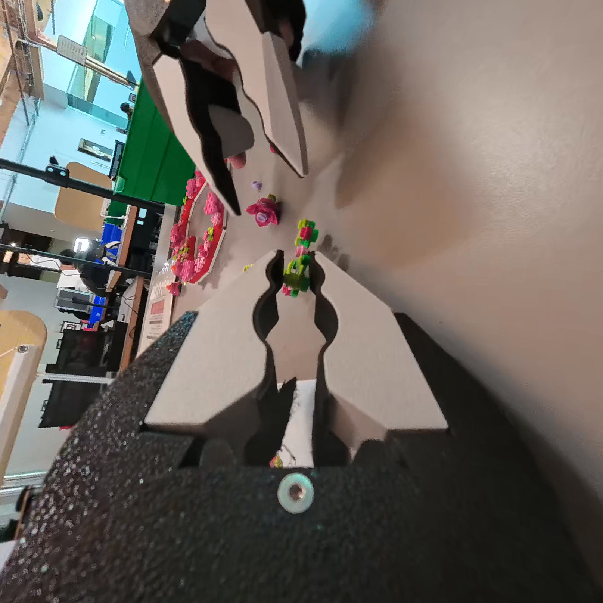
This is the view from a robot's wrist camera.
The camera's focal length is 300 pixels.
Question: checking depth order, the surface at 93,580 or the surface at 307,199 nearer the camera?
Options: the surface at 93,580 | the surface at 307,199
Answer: the surface at 93,580

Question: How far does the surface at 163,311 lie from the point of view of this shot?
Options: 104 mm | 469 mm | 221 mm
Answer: 469 mm

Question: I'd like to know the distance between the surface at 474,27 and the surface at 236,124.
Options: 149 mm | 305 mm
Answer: 149 mm

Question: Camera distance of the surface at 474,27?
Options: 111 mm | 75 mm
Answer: 111 mm

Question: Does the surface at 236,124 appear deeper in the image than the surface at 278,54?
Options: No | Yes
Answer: Yes

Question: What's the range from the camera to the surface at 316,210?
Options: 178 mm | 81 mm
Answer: 178 mm

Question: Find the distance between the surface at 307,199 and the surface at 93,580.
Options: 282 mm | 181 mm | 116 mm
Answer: 181 mm

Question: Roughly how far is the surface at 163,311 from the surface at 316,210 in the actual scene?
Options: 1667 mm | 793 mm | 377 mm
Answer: 377 mm

